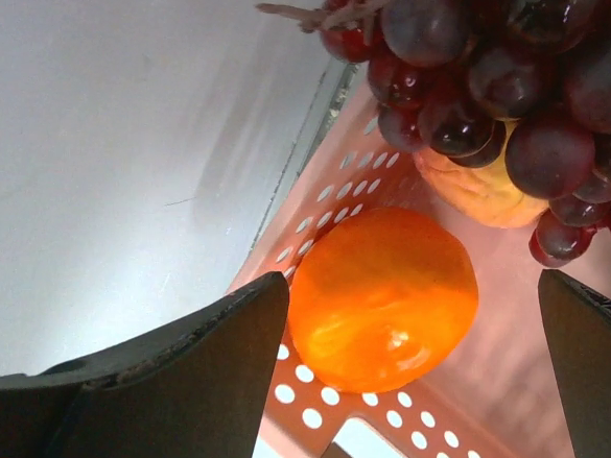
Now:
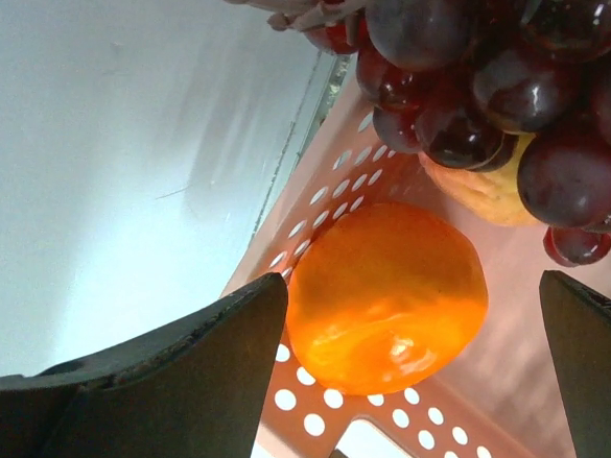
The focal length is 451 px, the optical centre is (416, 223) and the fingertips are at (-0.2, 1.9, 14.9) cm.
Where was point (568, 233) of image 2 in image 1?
[550, 227]
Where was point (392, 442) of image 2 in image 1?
[386, 441]
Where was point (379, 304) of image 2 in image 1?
[379, 292]
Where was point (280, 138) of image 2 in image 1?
[281, 158]
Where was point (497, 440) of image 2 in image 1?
[487, 446]
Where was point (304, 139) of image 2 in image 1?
[304, 158]
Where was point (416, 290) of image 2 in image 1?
[413, 278]
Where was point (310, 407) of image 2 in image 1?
[308, 402]
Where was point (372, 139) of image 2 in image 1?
[375, 142]
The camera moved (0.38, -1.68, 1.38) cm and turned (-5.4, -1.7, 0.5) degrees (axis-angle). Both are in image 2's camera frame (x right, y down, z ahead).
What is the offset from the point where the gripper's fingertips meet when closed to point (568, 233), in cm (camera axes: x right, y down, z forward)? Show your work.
Match in image 1: (550, 227)
Lens distortion: small
Without the rotation = (550, 227) rotated by (5.4, 1.7, -0.5) degrees = (565, 183)
Shift in y = 183 − 233 = -50 px
Pixels from centre = 183 − 223 = -40 px
Depth = (focal length × move down − pixels from centre × move ahead) ÷ shift = (451 × (-1.68) − (-40) × 1.38) ÷ (-50) = (-757.68 − (-55.2)) ÷ (-50) = -702.48 ÷ (-50) = 14.0 cm
Right of the camera = (x − centre x) × depth ÷ focal length = (568 − 416) × 14.0 ÷ 451 = 4.7 cm
Down from the camera = (y − centre y) × depth ÷ focal length = (233 − 223) × 14.0 ÷ 451 = 0.3 cm
Offset = (right, down, depth) − fingertips = (4.7, 0.3, 14.0) − (-0.2, 1.9, 14.9) = (4.9, -1.6, -0.9) cm
If I closed now, would that point be between the fingertips? maybe
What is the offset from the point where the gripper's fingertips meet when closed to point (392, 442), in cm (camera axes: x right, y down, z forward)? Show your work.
Match in image 1: (386, 441)
Lens distortion: small
Without the rotation = (386, 441) rotated by (5.4, 1.7, -0.5) degrees = (402, 391)
Shift in y = 391 − 442 = -51 px
Pixels from centre = 391 − 223 = 168 px
Depth = (focal length × move down − pixels from centre × move ahead) ÷ shift = (451 × (-1.68) − 168 × 1.38) ÷ (-51) = (-757.68 − 231.84) ÷ (-51) = -989.52 ÷ (-51) = 19.4 cm
Right of the camera = (x − centre x) × depth ÷ focal length = (392 − 416) × 19.4 ÷ 451 = -1.0 cm
Down from the camera = (y − centre y) × depth ÷ focal length = (442 − 223) × 19.4 ÷ 451 = 9.4 cm
Offset = (right, down, depth) − fingertips = (-1.0, 9.4, 19.4) − (-0.2, 1.9, 14.9) = (-0.8, 7.5, 4.5) cm
If I closed now, would that point be between the fingertips? no
